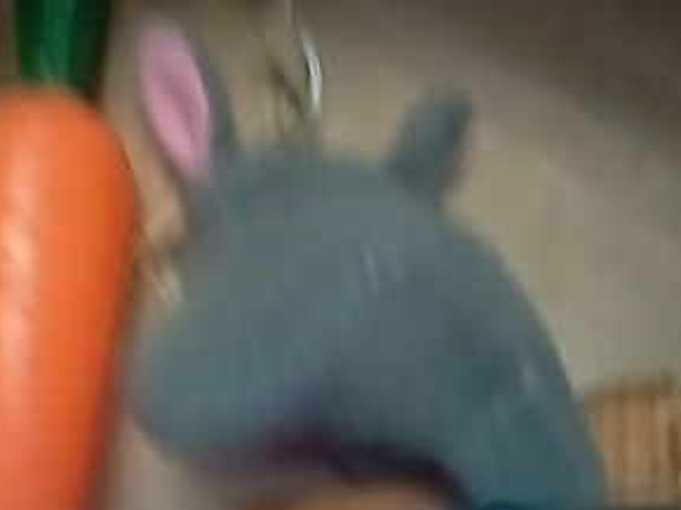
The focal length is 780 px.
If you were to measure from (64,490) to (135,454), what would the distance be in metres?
0.023

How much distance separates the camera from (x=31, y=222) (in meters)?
0.107

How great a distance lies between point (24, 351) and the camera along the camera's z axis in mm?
102

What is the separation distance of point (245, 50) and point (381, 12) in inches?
0.99

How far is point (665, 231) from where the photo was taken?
0.138m

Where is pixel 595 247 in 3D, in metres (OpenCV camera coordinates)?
(0.041, -0.001, 0.137)

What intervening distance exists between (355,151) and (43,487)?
0.076 metres

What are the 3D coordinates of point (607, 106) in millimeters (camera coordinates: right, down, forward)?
(44, -25, 141)

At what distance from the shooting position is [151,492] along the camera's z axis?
4.87 inches

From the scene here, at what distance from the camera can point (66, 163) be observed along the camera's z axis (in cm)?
11.1

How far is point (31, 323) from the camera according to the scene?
10.3cm

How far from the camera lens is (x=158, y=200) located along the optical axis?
130 millimetres

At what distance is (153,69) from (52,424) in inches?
2.20

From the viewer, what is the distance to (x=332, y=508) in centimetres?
12.3

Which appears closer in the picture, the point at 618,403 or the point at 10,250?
the point at 10,250

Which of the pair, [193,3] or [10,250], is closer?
[10,250]

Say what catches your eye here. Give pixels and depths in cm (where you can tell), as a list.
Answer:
- grey stuffed mouse (362,325)
- orange carrot (36,325): 10.4 cm
